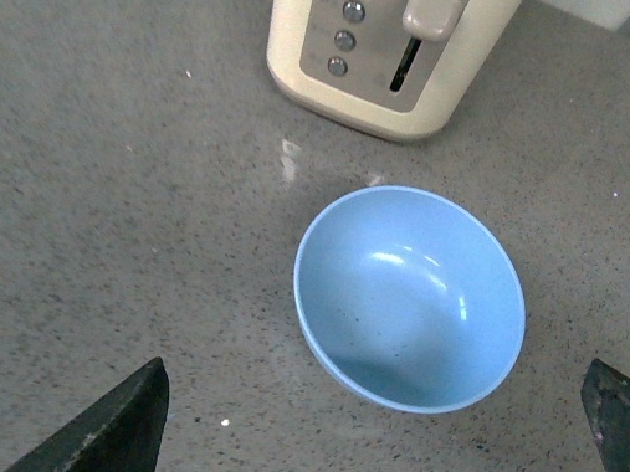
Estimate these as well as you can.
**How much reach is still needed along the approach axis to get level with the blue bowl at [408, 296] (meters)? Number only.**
0.199

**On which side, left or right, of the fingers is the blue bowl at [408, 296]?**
right

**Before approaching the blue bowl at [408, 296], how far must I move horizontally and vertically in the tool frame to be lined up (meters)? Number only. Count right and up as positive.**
[0.047, -0.108]

